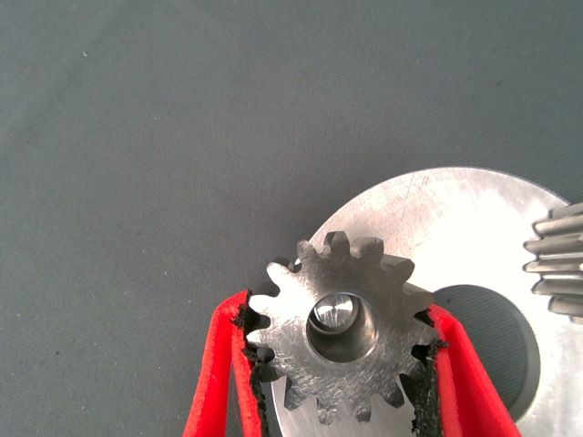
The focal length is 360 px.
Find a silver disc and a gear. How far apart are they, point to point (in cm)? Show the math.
Silver disc: pixel (460, 222), depth ~ 12.3 cm
Gear: pixel (342, 332), depth ~ 8.3 cm
Offset across the image ~ 5.3 cm
Depth offset = 12.3 - 8.3 = 4.0 cm
Straight-line distance = sqrt(offset across the image**2 + depth offset**2) = sqrt(5.3**2 + 4.0**2) = 6.6 cm
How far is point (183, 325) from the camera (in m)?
0.12
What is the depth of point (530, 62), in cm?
14.1
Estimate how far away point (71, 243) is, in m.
0.12
